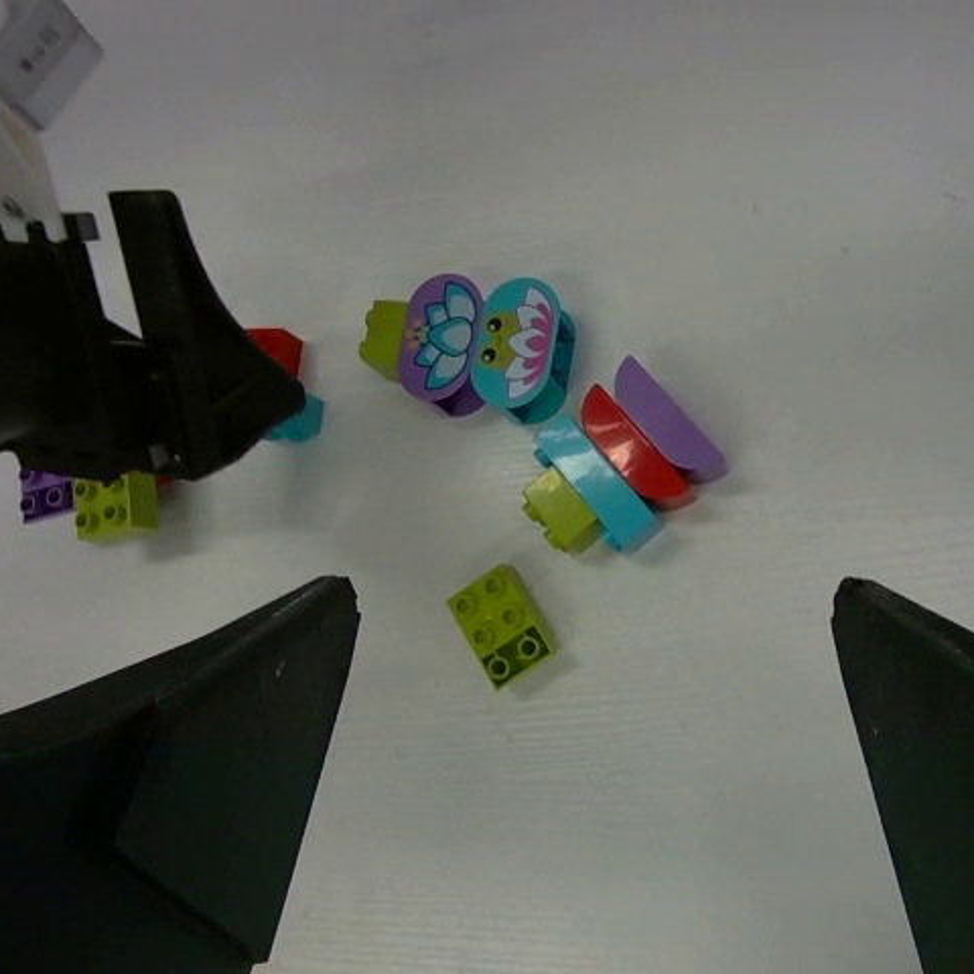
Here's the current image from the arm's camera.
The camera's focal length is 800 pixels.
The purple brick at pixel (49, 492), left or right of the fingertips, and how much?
left 27.1 cm

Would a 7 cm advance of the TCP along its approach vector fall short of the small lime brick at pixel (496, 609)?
yes

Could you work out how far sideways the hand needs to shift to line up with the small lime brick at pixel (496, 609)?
left 4.2 cm

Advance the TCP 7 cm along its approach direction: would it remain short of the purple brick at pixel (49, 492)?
yes

